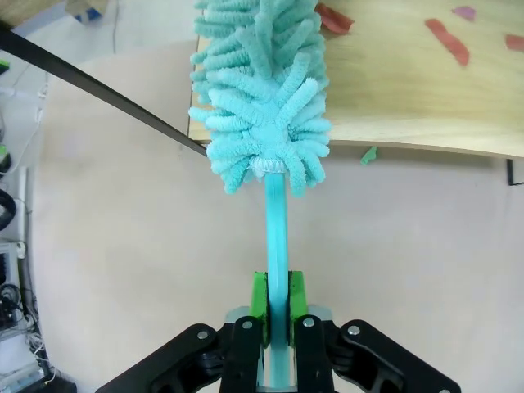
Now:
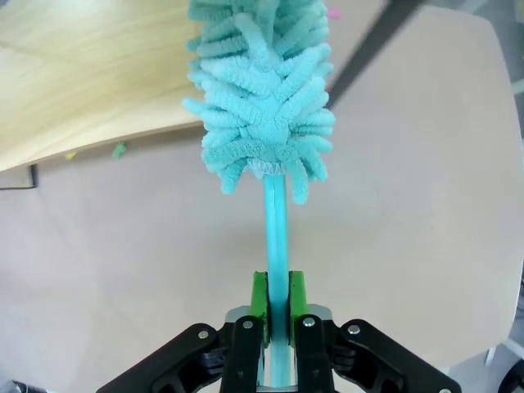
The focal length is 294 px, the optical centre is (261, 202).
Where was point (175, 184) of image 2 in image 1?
[418, 203]
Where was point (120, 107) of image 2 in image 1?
[495, 126]
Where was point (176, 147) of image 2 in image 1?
[423, 168]
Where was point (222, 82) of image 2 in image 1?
moved
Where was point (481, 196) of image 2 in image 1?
out of view
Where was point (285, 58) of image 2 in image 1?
moved
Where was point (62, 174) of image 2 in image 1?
hidden
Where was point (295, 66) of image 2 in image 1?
moved
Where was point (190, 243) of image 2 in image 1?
[419, 262]
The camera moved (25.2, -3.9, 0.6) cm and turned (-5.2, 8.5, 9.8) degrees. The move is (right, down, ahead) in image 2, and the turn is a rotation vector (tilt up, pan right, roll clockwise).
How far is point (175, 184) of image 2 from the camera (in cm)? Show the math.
In image 1: (418, 203)
Lens distortion: too large to triangulate
Estimated depth ~ 35.9 cm
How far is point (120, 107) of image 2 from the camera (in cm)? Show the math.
In image 1: (495, 126)
Lens distortion: too large to triangulate
Estimated depth ~ 19.2 cm
